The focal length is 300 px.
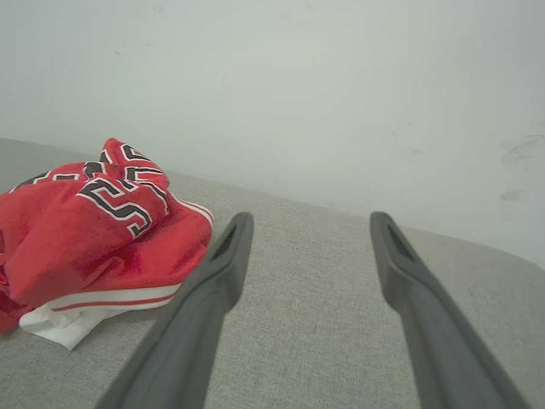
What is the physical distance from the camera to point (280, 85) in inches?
22.36

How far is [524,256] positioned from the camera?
548 millimetres

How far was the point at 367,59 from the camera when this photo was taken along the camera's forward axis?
1.647 ft

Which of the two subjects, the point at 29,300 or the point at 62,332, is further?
the point at 62,332

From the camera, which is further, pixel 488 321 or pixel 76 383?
pixel 488 321

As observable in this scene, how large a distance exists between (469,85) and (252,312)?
509 millimetres

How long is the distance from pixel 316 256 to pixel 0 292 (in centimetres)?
26.6

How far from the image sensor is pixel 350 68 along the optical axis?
517 millimetres

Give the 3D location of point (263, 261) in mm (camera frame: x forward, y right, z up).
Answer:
(312, -9, -59)

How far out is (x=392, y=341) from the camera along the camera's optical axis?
0.777 feet

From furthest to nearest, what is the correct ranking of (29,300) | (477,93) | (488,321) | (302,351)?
(477,93), (488,321), (302,351), (29,300)

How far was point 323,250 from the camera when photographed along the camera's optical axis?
1.109ft

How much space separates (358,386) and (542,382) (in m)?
0.161

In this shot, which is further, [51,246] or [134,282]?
[134,282]

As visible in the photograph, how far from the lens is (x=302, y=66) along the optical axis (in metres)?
0.542

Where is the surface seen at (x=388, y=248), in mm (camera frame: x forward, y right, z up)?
(83, 34, -13)

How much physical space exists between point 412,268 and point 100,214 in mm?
215

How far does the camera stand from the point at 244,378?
0.207m

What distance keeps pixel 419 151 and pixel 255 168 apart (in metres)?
0.340

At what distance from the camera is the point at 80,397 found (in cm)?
19.4

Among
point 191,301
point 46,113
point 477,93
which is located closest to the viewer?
point 191,301

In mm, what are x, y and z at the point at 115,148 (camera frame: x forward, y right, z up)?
(298, -148, 53)

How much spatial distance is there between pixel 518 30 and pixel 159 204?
579 mm
